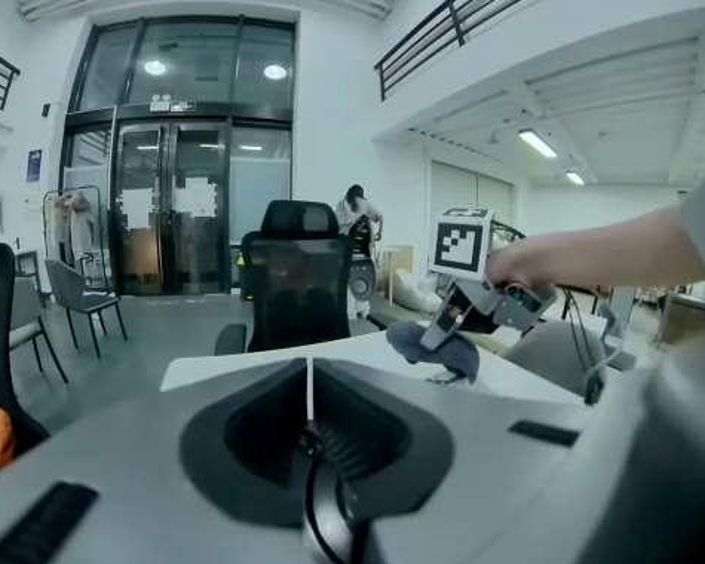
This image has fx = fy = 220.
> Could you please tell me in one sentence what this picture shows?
It shows a bright indoor room seen from a camera mounted on a gripper, with a person's arm holding another device with a black-and-white marker cube over a white table.
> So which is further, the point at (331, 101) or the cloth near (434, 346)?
My answer is the point at (331, 101).
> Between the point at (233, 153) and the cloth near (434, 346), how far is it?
roughly 3.30 m
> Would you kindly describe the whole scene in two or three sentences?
The view is a wide-angle look across a white table in a large, white-walled room, with part of a grey and black device filling the foreground. On the right, an arm reaches in holding a gadget topped by a marker cube, near a dark bluish-grey item on the table. Behind the table are a black mesh office chair, a standing person, tall glass doors, some grey chairs and a rack with clothes hanging on it.
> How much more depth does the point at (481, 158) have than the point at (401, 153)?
Estimated 0.91 m.
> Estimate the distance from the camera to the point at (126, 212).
The point at (126, 212) sits about 1.98 m away.
